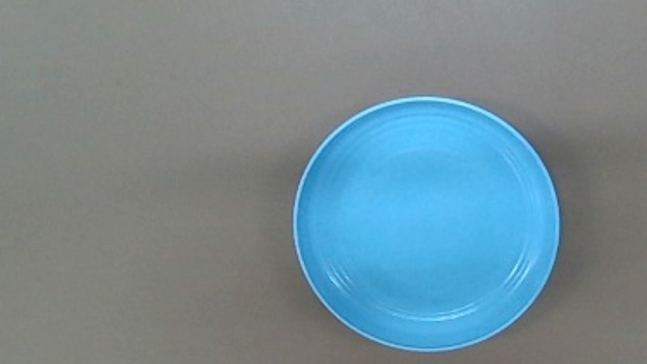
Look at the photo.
width of the blue plate?
196 mm
What's the range from the camera to the blue plate?
514 mm
